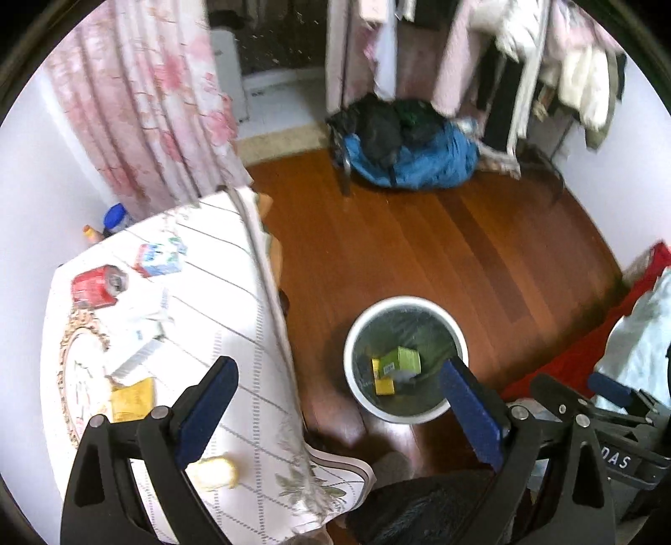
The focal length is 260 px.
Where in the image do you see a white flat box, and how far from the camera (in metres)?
[141,355], 0.255 metres

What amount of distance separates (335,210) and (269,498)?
0.910 m

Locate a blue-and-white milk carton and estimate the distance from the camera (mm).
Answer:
[160, 257], 309 mm

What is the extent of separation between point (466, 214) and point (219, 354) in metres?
1.036

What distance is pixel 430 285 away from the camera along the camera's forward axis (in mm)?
808

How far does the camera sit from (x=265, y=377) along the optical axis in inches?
10.82

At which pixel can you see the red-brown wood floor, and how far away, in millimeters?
(418, 259), 853 millimeters

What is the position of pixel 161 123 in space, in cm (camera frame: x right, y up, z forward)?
(-61.9, 56.7, 60.7)

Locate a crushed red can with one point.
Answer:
(97, 285)

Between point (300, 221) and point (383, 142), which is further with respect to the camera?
point (300, 221)

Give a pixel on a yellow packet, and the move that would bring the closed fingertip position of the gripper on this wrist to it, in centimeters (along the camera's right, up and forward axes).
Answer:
[132, 399], offset (-25.0, -10.6, 8.3)

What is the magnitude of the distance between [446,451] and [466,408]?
703 mm

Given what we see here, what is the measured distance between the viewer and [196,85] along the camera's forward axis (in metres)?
0.567

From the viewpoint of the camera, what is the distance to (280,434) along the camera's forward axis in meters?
0.246

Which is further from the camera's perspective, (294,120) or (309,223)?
(294,120)

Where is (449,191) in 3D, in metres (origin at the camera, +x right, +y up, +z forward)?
(0.504, 0.418, 1.023)

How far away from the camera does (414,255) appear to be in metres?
0.861

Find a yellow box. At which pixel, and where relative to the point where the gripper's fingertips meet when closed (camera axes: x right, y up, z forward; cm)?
(383, 384), offset (12.0, -22.5, 49.7)

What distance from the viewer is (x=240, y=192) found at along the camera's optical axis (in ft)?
1.358

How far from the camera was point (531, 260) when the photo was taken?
86.7 centimetres

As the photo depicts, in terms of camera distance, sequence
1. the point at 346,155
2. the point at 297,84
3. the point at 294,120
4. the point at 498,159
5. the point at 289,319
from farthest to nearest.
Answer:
the point at 297,84
the point at 294,120
the point at 498,159
the point at 346,155
the point at 289,319

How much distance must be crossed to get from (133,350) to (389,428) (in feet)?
2.056

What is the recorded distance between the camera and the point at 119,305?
27.2cm
